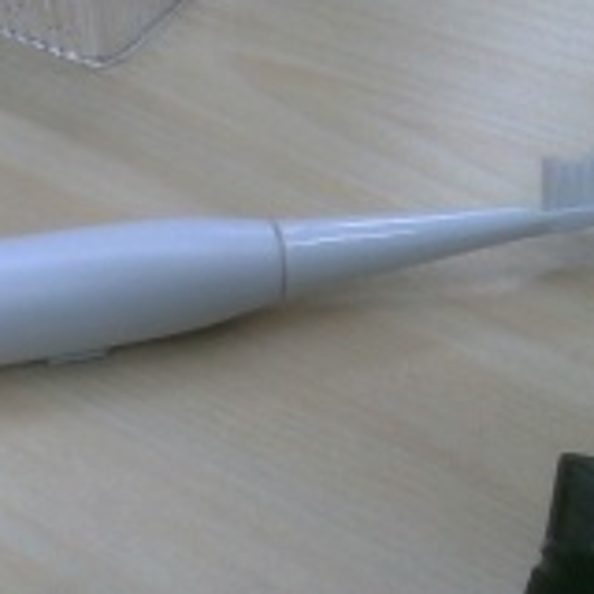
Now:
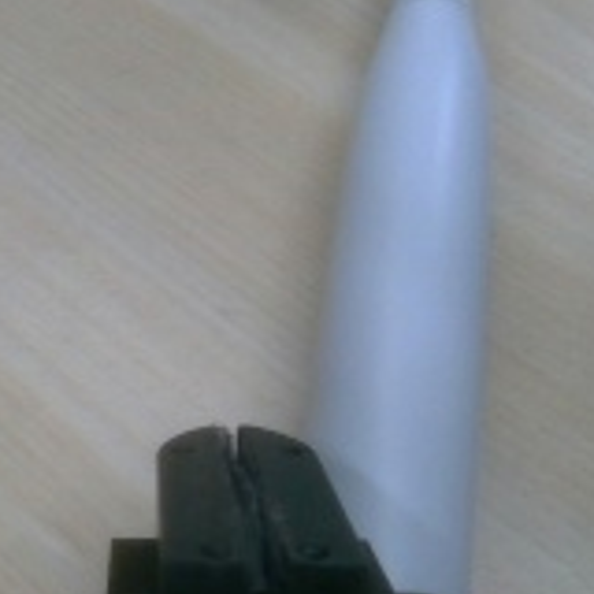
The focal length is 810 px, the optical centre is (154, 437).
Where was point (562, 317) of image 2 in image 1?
[377, 338]
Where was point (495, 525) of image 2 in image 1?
[351, 520]
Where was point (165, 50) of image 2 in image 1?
[7, 177]
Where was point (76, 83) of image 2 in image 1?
out of view
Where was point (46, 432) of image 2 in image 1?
out of view
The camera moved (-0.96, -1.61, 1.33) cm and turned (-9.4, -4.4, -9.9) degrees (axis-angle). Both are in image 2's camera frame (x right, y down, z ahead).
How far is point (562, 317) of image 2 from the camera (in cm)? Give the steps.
In image 1: (377, 338)
Lens distortion: small
Corrected for the turn = (377, 338) rotated by (9.4, 4.4, 9.9) degrees = (480, 244)
Parallax in x = 480 - 562 = -82 px
Pixels from centre = 480 - 154 = 326 px
Depth = (focal length × move right - pixels from centre × move ahead) / parallax = (810 × (-0.96) - 326 × 1.33) / (-82) = (-777.6 - 433.58) / (-82) = -1211.18 / (-82) = 14.8 cm
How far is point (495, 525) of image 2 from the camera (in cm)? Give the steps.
In image 1: (351, 520)
Lens distortion: small
Corrected for the turn = (351, 520) rotated by (9.4, 4.4, 9.9) degrees = (410, 426)
Parallax in y = 426 - 525 = -99 px
Pixels from centre = 426 - 437 = -11 px
Depth = (focal length × move down - pixels from centre × move ahead) / parallax = (810 × (-1.61) - (-11) × 1.33) / (-99) = (-1304.1 - (-14.63)) / (-99) = -1289.47 / (-99) = 13.0 cm
